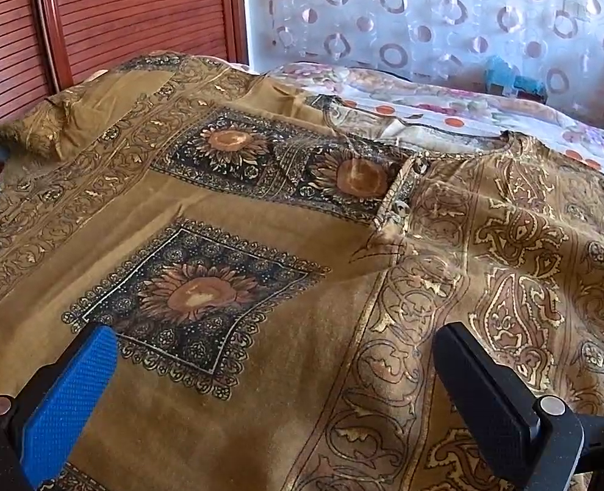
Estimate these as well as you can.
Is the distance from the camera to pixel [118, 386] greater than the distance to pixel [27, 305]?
no

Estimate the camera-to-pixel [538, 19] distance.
About 55.3 inches.

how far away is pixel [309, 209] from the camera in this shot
Estimated at 10.1 inches.

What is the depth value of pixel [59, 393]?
2.8 inches from the camera.

